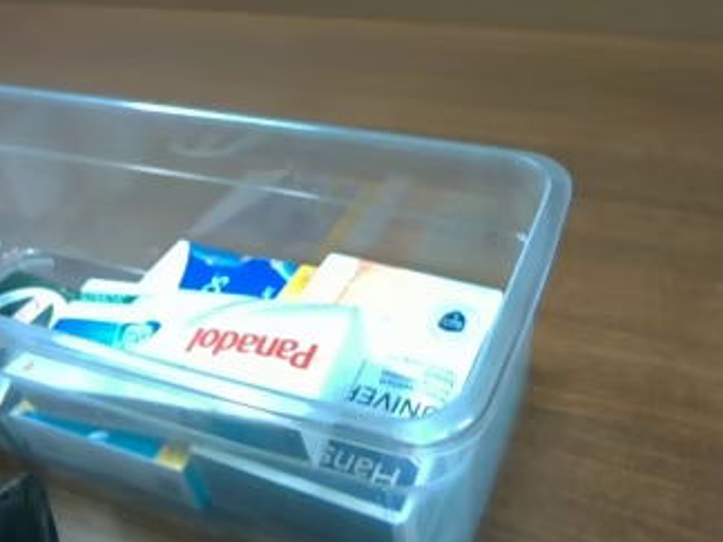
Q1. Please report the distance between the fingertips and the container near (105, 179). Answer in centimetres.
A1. 31.2

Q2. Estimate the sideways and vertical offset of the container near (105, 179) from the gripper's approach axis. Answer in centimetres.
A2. 15.7 to the left, 4.7 down

